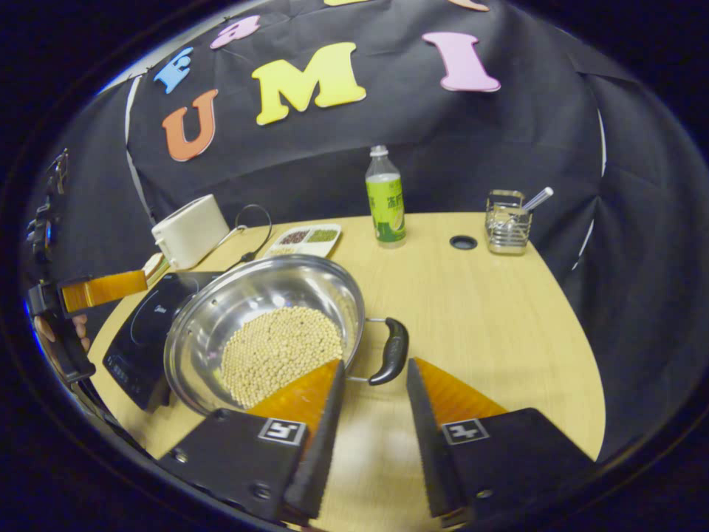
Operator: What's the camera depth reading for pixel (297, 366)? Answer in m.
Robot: I'd estimate 0.248 meters.
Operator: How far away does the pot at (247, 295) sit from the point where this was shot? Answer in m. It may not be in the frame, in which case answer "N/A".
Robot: 0.345 meters.
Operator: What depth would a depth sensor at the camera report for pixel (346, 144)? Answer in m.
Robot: Roughly 0.624 meters from the viewpoint.
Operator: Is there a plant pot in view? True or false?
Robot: false
